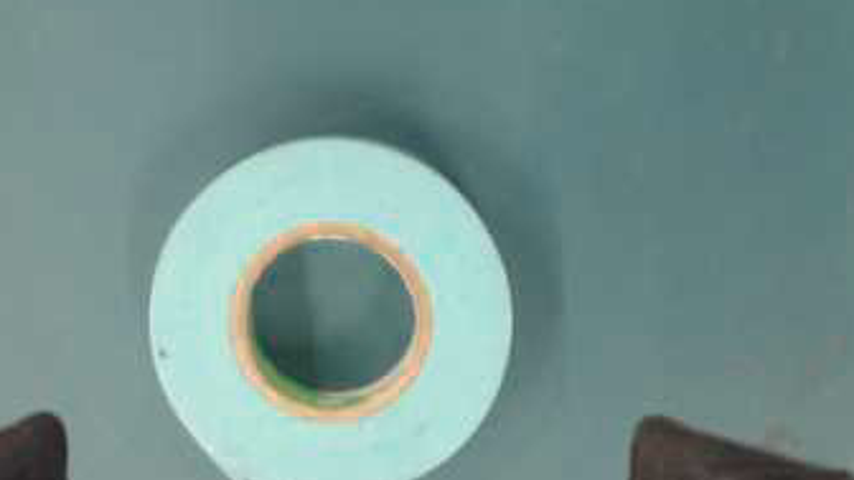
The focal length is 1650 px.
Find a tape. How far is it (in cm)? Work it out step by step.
Location: (298, 440)
Edge pixels: (151, 318), (509, 318)
Size in pixels = 509 - 151 = 358 px
Real size ≈ 5.2 cm
Depth = focal length × real size / size in pixels = 1650 × 5.2 / 358 = 24.0 cm
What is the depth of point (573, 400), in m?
0.25
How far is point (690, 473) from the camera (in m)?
0.13
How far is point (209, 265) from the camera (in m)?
0.24
